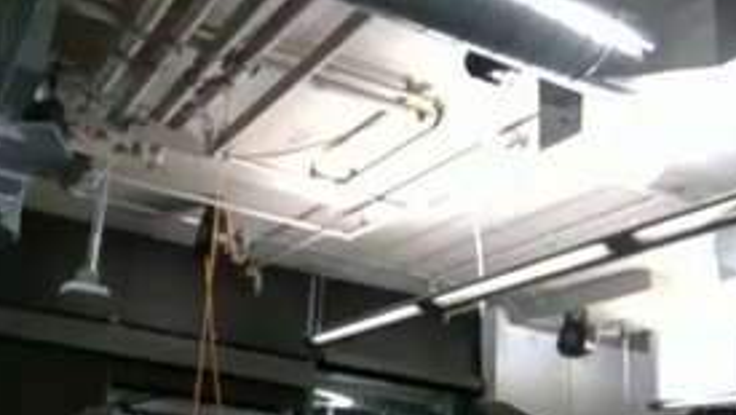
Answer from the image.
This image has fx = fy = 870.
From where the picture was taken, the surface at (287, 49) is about 3.52 m away.
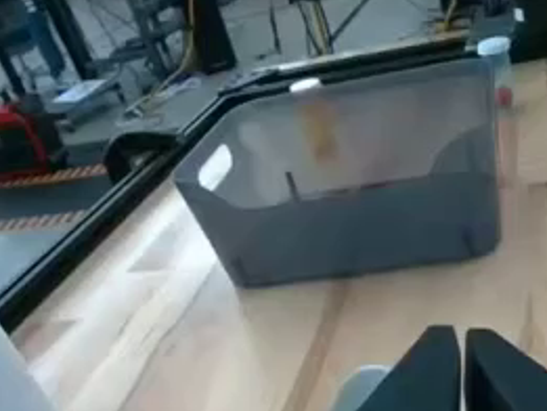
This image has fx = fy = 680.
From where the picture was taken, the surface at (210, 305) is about 0.49 m away.
